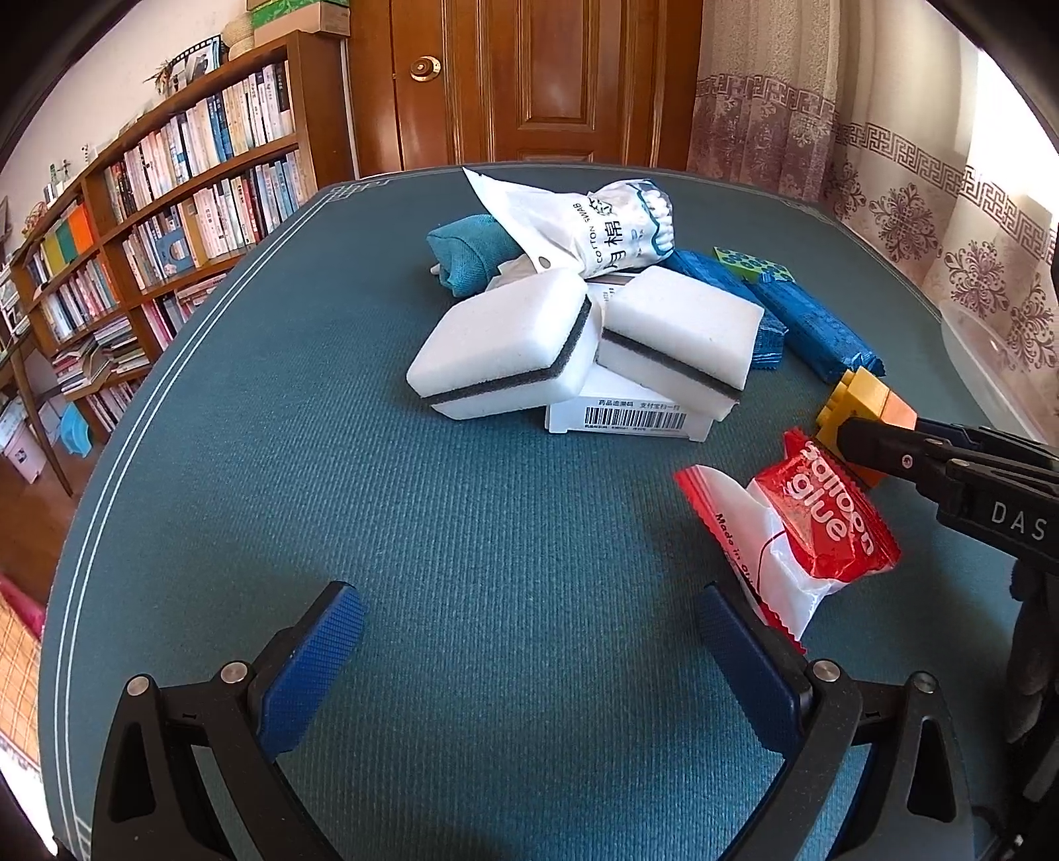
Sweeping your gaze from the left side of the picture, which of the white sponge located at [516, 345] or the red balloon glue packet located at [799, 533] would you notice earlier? The white sponge.
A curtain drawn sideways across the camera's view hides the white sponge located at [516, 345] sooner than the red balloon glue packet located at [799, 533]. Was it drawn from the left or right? Left.
